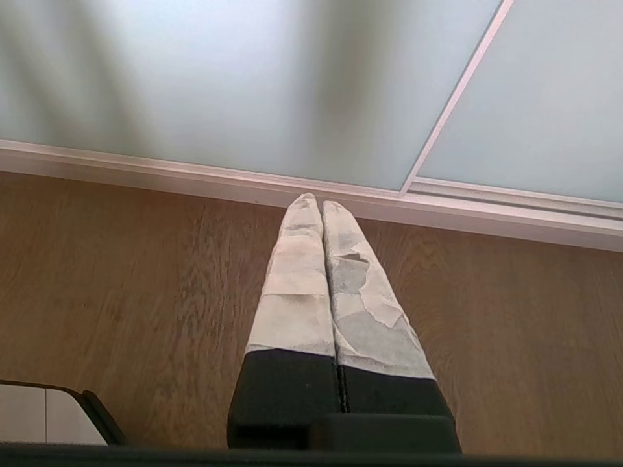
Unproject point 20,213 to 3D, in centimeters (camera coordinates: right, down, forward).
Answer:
(-58.8, -4.1, 79.7)

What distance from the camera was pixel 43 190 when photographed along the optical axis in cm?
82.8

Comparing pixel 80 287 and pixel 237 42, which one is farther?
pixel 80 287

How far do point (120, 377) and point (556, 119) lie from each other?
80.4 centimetres

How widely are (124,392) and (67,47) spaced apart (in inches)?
21.56

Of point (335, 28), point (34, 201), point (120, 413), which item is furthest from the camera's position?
point (34, 201)

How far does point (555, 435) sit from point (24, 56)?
1069 mm

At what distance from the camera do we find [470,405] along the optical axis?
75.5 centimetres

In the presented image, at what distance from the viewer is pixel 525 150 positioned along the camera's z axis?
0.71 meters

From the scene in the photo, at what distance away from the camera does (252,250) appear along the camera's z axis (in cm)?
83.3

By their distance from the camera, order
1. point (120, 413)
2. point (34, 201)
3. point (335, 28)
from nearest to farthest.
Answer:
point (335, 28), point (120, 413), point (34, 201)

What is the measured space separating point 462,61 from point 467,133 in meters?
0.14

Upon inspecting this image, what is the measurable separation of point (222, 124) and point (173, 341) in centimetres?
39.1

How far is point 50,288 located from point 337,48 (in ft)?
2.12

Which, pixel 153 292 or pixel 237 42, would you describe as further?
pixel 153 292

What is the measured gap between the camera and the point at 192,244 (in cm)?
82.0

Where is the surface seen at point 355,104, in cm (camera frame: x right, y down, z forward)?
(6.6, -19.5, 64.2)

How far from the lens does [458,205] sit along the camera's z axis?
2.797ft

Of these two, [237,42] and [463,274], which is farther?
[463,274]

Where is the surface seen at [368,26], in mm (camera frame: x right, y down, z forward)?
(71, -257, 526)

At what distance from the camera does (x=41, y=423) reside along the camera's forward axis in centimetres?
42.2

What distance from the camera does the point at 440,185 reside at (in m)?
0.81

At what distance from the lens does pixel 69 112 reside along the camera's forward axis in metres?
0.70
